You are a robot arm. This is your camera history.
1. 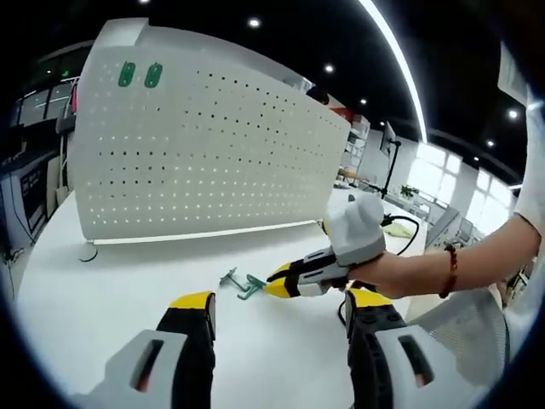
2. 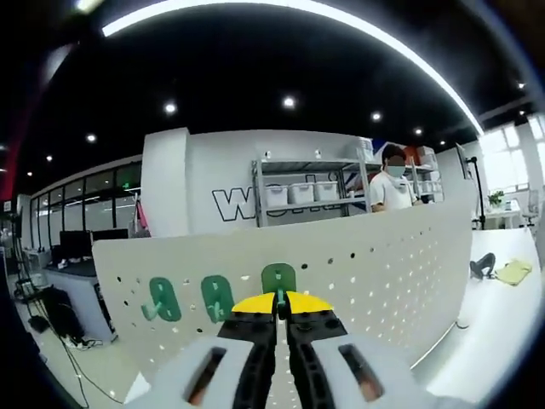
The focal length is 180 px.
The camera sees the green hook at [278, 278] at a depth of 122 mm.
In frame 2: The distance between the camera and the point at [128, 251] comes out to 117 mm.
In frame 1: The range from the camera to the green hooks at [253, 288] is 277 mm.
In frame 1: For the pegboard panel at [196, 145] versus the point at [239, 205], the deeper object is the point at [239, 205].
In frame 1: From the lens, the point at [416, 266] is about 172 mm away.
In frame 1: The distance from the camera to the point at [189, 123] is 263 mm.
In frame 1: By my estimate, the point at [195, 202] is 337 mm from the camera.
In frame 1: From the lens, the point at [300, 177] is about 489 mm away.
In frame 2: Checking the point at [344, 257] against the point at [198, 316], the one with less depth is the point at [198, 316].
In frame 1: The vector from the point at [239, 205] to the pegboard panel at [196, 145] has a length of 172 mm.
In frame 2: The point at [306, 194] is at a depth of 2163 mm.
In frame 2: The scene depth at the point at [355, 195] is 2564 mm.
